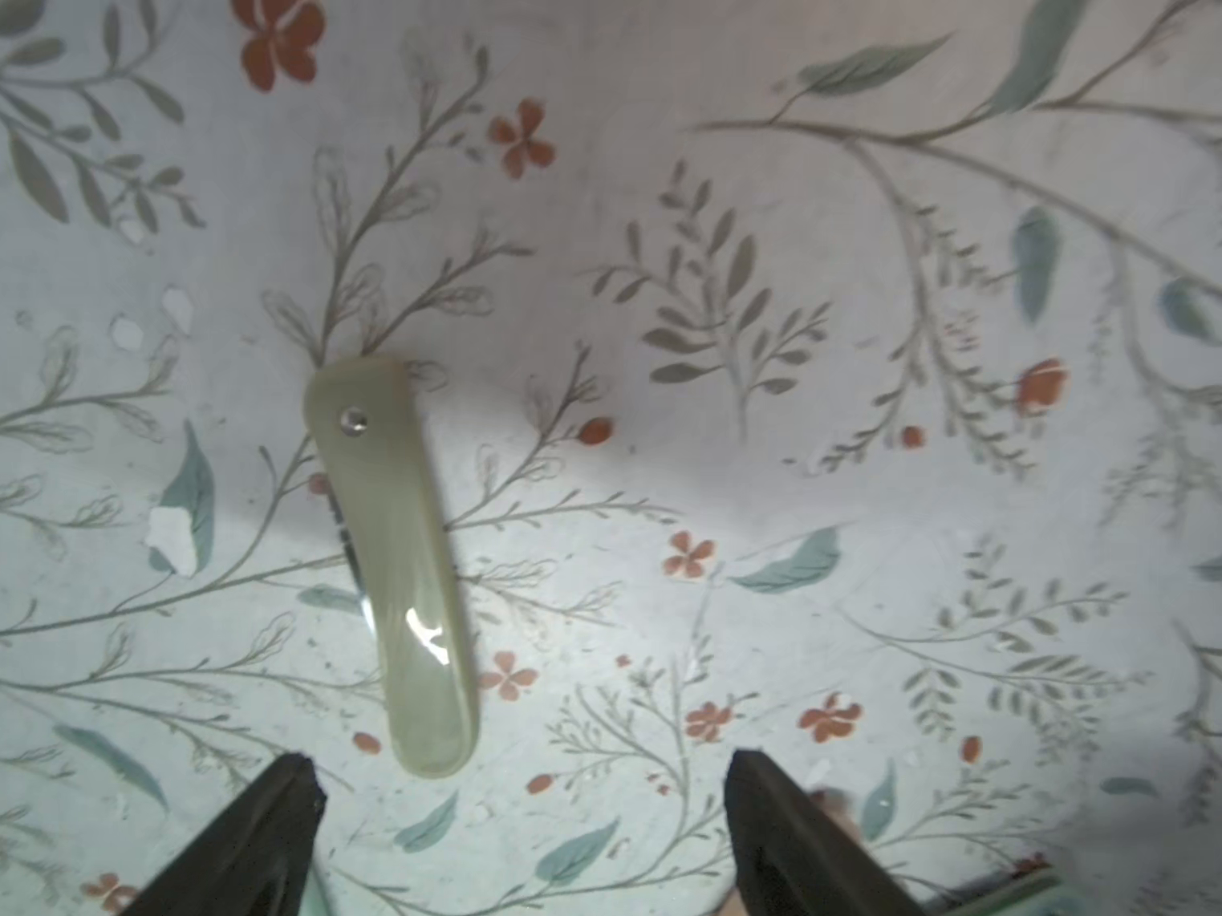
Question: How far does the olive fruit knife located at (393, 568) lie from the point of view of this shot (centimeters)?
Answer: 12.8 cm

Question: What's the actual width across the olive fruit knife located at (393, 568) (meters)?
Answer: 0.024 m

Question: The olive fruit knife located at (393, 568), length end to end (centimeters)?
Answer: 10.6 cm

